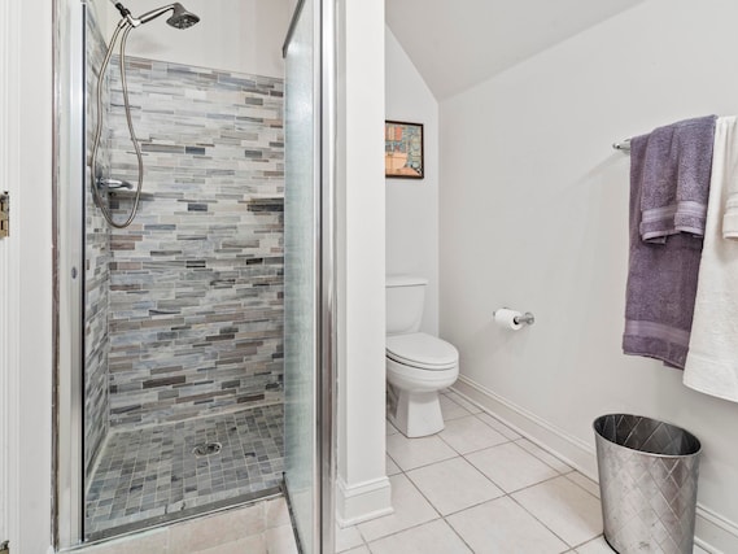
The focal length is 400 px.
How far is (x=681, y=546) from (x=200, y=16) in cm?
293

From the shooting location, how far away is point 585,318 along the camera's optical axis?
170cm

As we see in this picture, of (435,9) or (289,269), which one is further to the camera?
(435,9)

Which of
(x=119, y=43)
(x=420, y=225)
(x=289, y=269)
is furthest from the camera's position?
(x=420, y=225)

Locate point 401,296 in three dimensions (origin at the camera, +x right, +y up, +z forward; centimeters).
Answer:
(19, -12, 234)

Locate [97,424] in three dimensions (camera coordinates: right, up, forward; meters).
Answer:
(-1.14, -0.62, 1.70)

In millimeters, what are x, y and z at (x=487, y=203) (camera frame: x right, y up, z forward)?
(684, 429, 2275)

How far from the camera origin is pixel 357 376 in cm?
141

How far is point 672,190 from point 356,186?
3.39 feet

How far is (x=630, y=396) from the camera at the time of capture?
151 centimetres

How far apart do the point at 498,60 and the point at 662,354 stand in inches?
63.7

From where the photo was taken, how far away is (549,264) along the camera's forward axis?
73.5 inches

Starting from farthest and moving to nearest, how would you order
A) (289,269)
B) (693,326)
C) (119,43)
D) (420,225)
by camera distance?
(420,225)
(119,43)
(289,269)
(693,326)

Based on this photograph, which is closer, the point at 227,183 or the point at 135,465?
the point at 135,465

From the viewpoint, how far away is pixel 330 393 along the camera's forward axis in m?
0.94

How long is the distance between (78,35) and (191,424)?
169 cm

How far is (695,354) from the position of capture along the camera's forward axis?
1158mm

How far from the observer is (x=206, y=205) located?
2.09 meters

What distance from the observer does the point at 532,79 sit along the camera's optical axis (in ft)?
6.30

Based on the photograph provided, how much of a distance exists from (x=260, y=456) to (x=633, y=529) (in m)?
1.39

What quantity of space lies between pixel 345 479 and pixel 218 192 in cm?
152

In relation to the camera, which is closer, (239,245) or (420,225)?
(239,245)

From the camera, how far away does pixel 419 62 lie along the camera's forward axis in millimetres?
2520
